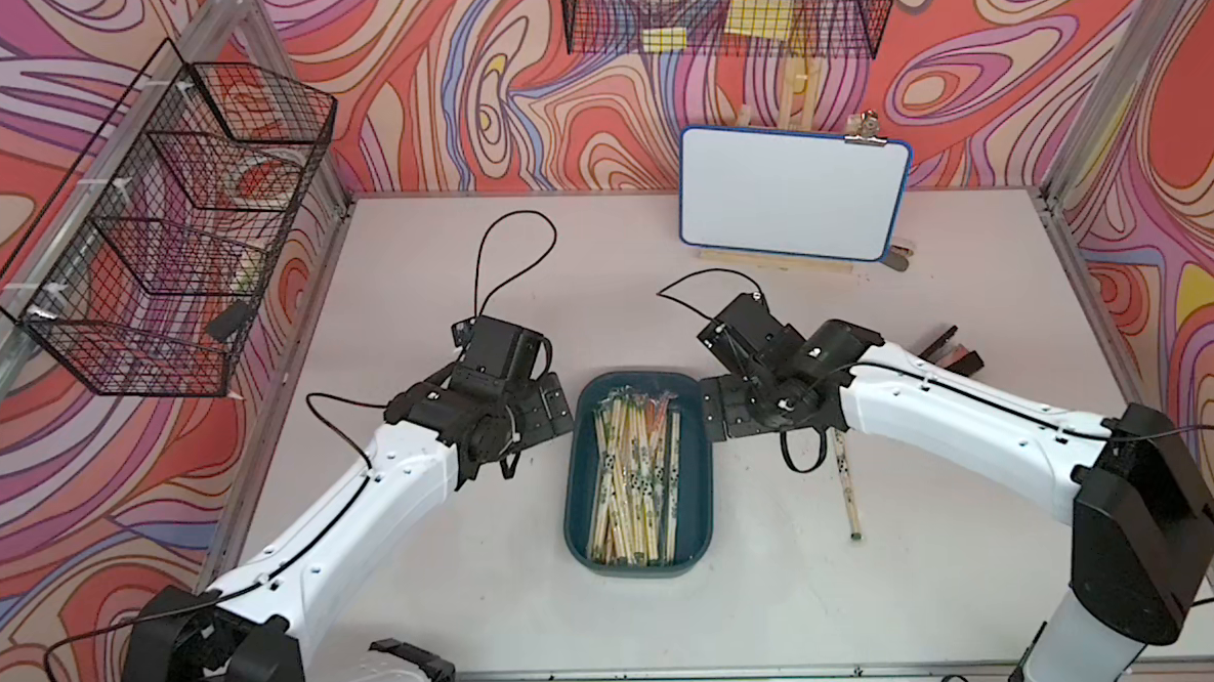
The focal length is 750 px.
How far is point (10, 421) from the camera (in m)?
0.65
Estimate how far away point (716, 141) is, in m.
0.97
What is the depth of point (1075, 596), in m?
0.50
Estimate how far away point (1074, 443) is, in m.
0.48
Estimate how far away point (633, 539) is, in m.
0.84
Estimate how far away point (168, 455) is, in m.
0.85
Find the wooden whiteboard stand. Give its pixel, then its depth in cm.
(797, 95), 93.6 cm
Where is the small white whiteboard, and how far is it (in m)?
(806, 193), 0.999 m
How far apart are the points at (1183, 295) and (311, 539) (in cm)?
103.6
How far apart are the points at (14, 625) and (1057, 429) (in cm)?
85.4
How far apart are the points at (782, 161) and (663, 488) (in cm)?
43.7
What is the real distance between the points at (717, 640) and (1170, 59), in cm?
93.7
